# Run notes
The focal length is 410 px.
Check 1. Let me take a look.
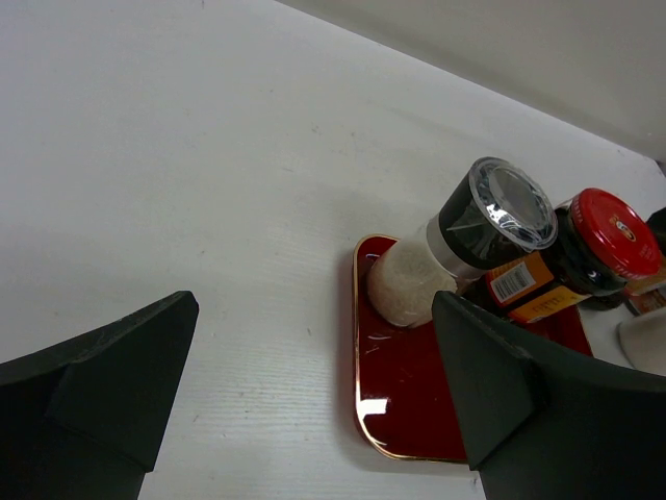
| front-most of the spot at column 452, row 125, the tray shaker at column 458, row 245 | tray shaker at column 458, row 245 |
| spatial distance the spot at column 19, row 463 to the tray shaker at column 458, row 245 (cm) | 21.7 |
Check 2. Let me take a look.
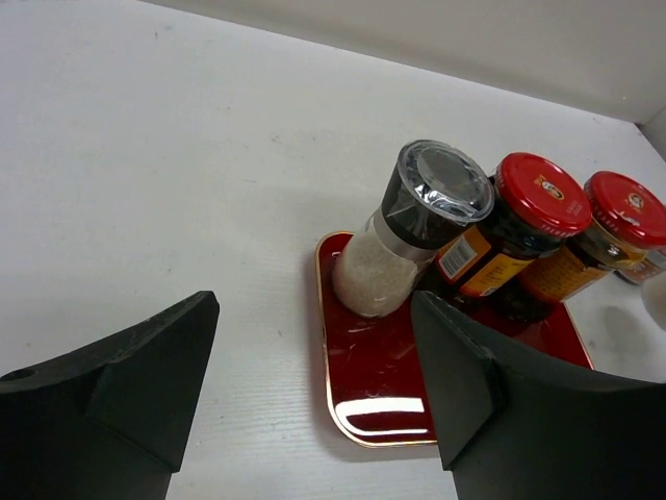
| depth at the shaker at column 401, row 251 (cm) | 25.7 |
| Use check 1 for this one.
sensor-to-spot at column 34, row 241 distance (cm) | 24.4 |
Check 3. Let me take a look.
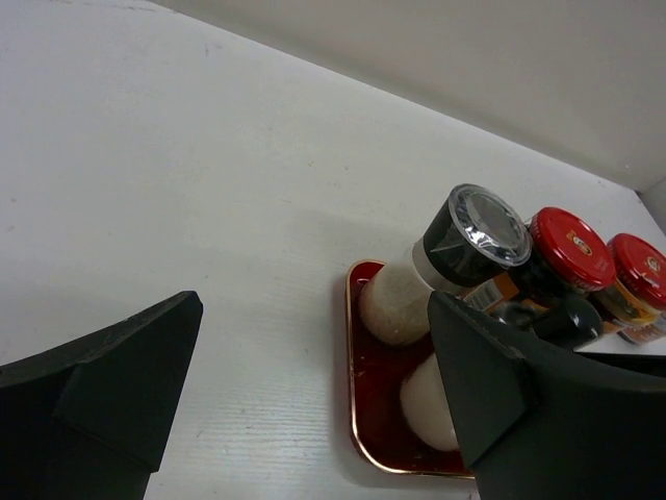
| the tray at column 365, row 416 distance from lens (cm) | 29.0 |
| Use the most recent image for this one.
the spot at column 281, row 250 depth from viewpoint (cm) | 34.8 |
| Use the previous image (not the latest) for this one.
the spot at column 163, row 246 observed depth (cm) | 30.6 |
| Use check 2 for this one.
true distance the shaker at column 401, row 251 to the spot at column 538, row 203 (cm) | 8.6 |
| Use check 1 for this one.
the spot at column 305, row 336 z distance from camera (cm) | 28.4 |
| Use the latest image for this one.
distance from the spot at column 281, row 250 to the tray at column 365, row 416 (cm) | 14.8 |
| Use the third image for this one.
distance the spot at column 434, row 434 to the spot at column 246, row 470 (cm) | 13.0 |
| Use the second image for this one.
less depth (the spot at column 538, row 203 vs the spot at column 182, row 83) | spot at column 538, row 203 |
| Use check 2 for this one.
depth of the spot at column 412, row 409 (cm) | 29.0 |
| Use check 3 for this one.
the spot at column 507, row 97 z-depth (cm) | 63.6 |
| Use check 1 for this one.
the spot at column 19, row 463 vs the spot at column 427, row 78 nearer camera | spot at column 19, row 463 |
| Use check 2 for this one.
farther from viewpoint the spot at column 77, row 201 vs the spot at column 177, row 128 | spot at column 177, row 128 |
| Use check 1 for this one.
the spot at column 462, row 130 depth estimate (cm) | 51.1 |
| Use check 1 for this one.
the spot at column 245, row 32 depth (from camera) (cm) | 43.4 |
